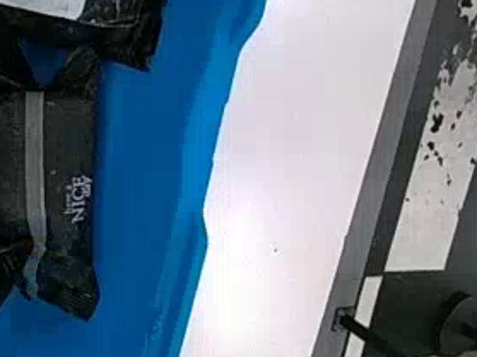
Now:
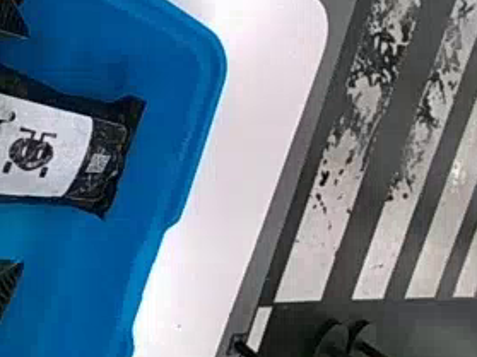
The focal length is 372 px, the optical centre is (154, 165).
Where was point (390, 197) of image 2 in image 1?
out of view
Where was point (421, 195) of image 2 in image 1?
out of view
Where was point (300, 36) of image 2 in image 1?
out of view
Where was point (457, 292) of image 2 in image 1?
out of view
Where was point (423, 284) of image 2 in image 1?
out of view
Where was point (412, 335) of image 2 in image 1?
out of view
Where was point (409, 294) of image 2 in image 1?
out of view
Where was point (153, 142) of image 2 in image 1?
out of view
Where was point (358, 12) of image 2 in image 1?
out of view
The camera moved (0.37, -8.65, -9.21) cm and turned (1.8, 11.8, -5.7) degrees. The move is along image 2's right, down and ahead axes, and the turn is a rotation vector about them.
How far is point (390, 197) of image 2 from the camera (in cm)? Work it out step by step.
Same point in image 1: out of view, so can't triangulate
Depth ≈ 212.9 cm
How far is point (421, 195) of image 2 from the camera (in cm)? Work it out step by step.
Same point in image 1: out of view, so can't triangulate
Depth ≈ 233.6 cm
